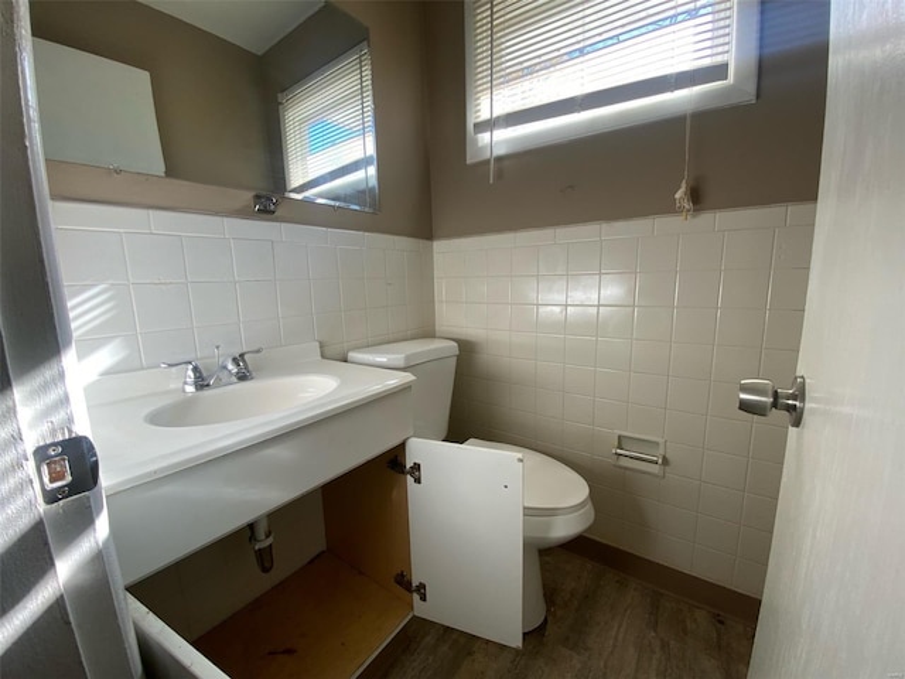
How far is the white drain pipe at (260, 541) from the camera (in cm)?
97.4
